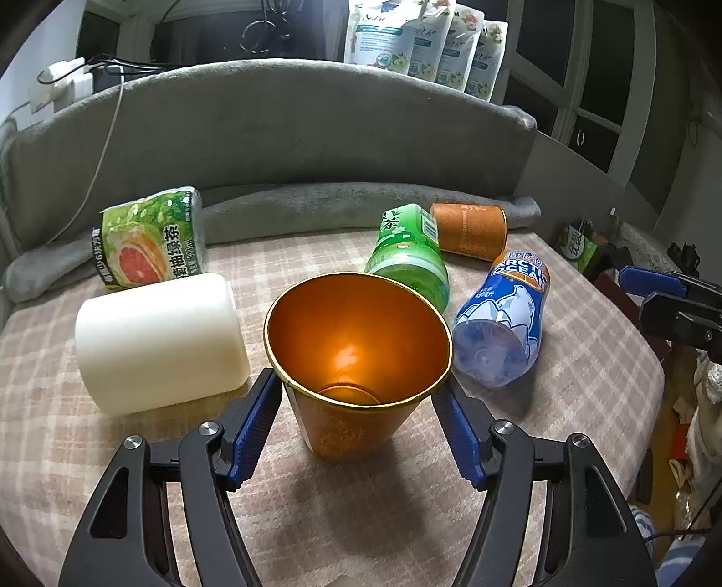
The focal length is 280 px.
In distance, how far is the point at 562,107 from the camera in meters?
1.180

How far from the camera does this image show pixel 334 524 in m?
0.108

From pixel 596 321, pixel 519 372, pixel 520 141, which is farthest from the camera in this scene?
pixel 520 141

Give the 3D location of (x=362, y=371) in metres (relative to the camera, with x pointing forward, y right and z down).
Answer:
(0.151, 0.001, 0.043)

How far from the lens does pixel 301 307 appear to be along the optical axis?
12.6 cm

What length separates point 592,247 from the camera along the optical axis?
0.537 metres

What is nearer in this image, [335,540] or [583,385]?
[335,540]

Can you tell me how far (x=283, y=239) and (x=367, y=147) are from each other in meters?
0.154

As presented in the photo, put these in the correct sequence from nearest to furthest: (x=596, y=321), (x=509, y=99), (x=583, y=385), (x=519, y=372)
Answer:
1. (x=519, y=372)
2. (x=583, y=385)
3. (x=596, y=321)
4. (x=509, y=99)

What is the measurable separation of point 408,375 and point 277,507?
0.329 ft

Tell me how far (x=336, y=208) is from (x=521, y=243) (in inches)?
11.86

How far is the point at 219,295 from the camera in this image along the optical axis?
0.134m

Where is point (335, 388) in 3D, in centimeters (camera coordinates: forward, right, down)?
(15.3, -1.4, 5.4)

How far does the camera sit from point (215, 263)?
254mm

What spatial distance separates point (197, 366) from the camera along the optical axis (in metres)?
0.120

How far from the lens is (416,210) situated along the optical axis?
258 millimetres

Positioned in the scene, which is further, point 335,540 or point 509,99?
point 509,99

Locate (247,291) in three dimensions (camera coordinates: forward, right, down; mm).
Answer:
(232, -100, -2)

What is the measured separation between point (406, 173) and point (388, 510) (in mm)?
374

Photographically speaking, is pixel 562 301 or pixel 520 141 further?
pixel 520 141

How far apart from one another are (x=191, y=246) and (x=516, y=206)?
477mm

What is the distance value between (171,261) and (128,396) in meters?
0.117

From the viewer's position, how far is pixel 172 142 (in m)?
0.218
